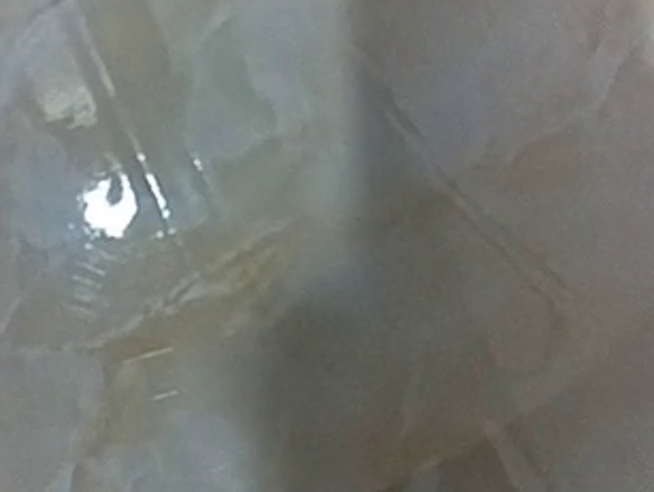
<question>How far away does the spot at (514, 69) sit from the point where this was shot? Answer in cm. Roughly is fine.</question>
<answer>9 centimeters from the camera.</answer>
<question>Please tell me the depth of the spot at (375, 339) as seen from the camera. Answer in cm. Roughly is fine.</question>
<answer>It's 9 centimeters away.</answer>
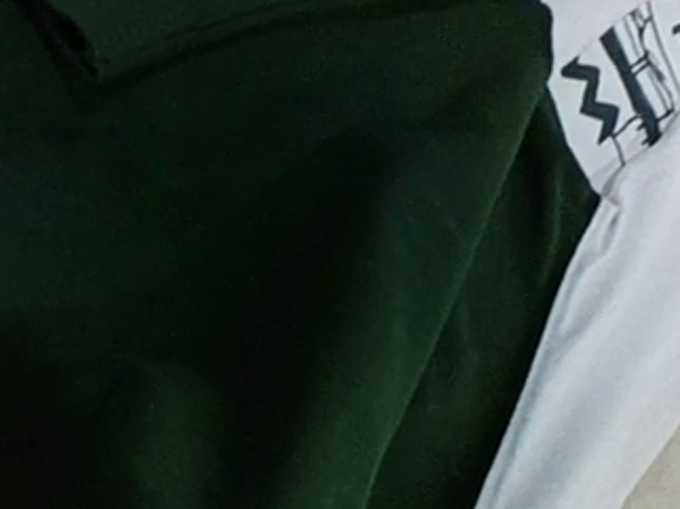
<question>How far away does the spot at (613, 208) sit from the point where this was shot? Answer in cm. Roughly is fine.</question>
<answer>25 centimeters from the camera.</answer>
<question>Please tell me the depth of the spot at (548, 393) as seen from the camera. Answer in cm. Roughly is fine.</question>
<answer>It's 22 centimeters away.</answer>
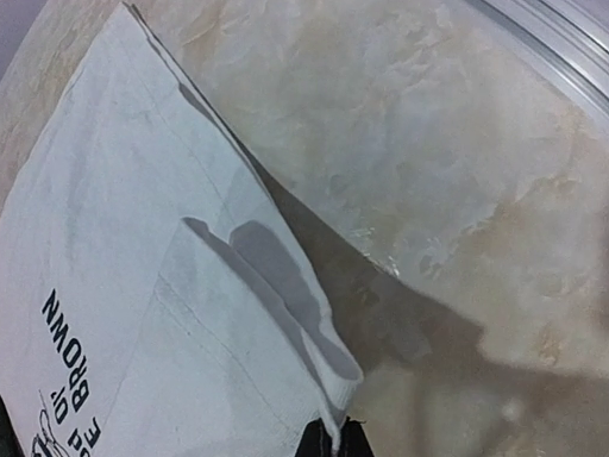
<question>How far away does the spot at (585, 269) sit from the point where this was shot? Answer in cm. Roughly is fine.</question>
<answer>13 centimeters from the camera.</answer>
<question>Please tell me the depth of the spot at (164, 331) as seen from the camera. Answer in cm. Roughly is fine.</question>
<answer>It's 22 centimeters away.</answer>
